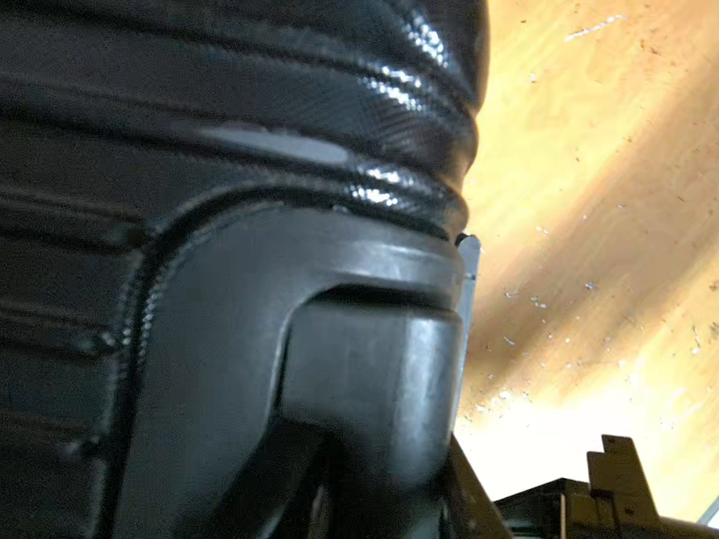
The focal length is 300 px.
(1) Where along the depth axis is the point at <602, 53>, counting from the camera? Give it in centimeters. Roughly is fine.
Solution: It's 28 centimeters away.
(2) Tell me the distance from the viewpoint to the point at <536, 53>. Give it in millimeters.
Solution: Around 277 millimeters.
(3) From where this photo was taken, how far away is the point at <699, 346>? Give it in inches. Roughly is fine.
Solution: It's about 10 inches away.
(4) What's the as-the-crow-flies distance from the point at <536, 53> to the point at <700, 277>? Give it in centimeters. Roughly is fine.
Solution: Straight line: 25 centimeters.
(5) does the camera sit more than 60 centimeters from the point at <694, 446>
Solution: No.
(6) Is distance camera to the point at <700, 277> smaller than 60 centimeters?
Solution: Yes.
